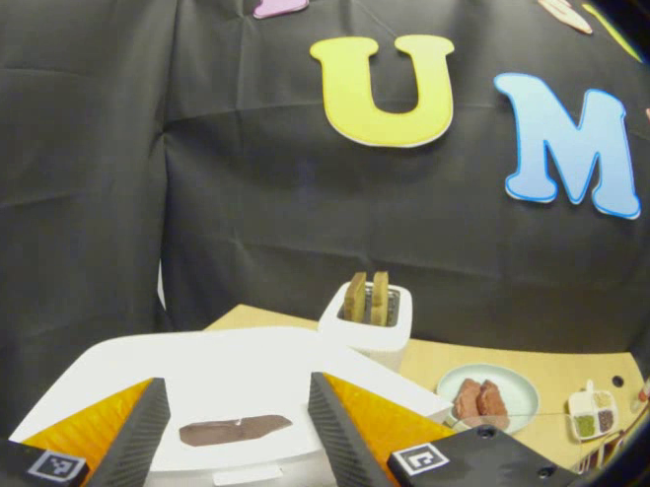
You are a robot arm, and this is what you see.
camera to the spot at pixel (392,317) distance pls
I need it in centimetres. Return JSON.
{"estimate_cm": 48.8}
farther from camera: the spot at pixel (25,74) or the spot at pixel (189,274)? Return JSON.
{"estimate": "spot at pixel (189,274)"}
Give the depth of the spot at pixel (445,187) relative to the camera. I need it in centimetres. Return JSON.
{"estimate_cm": 62.2}
Which is further into the scene, the spot at pixel (414,255) or the white toaster located at (366,333)? Return JSON.
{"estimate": "spot at pixel (414,255)"}
Not the pixel distance, the real one: how far is the spot at pixel (416,318) from the white toaster located at (366,333) (centimetres)? Return JSON.
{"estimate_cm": 35.4}
What distance separates the spot at pixel (416,318) from the camera (centimetres)? Return JSON.
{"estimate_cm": 71.9}
31 cm — is the spot at pixel (386,227) closer than that to the camera? Return JSON.
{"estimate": false}
